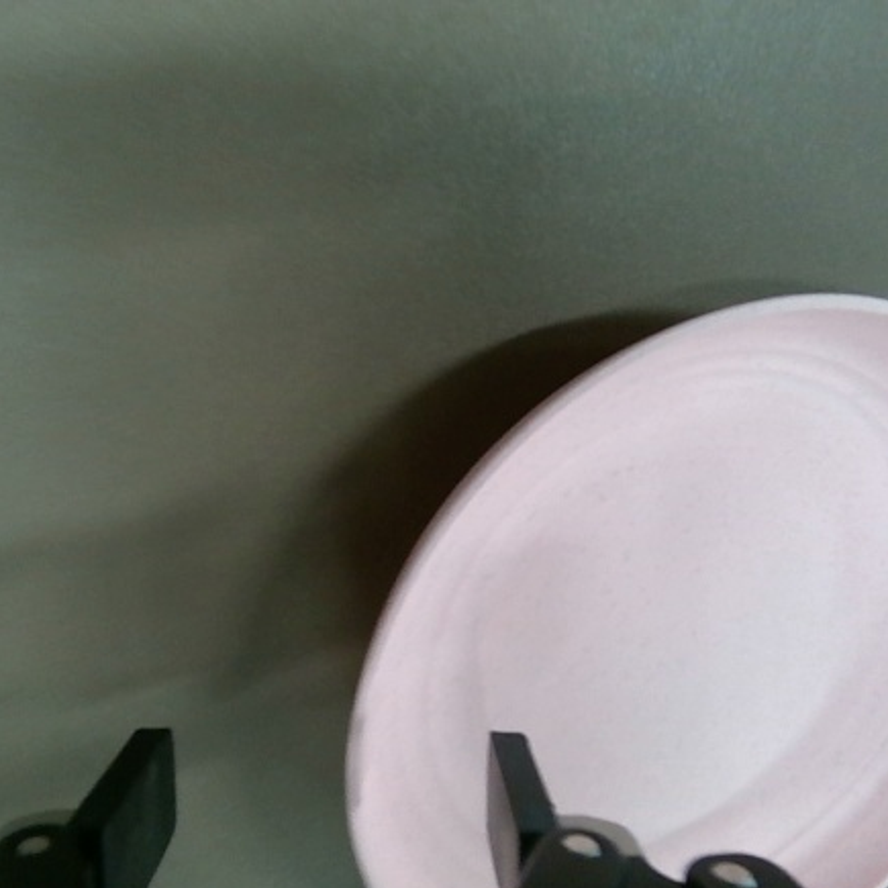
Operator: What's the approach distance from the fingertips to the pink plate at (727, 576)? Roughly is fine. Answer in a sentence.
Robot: The gripper's remaining advance to be level with the pink plate is 0.05 m.
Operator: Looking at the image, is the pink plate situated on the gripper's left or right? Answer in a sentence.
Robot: The side of the gripper that the pink plate is on is the right.
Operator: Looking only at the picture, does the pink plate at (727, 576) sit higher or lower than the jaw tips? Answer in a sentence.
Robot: The pink plate at (727, 576) is higher in the picture.
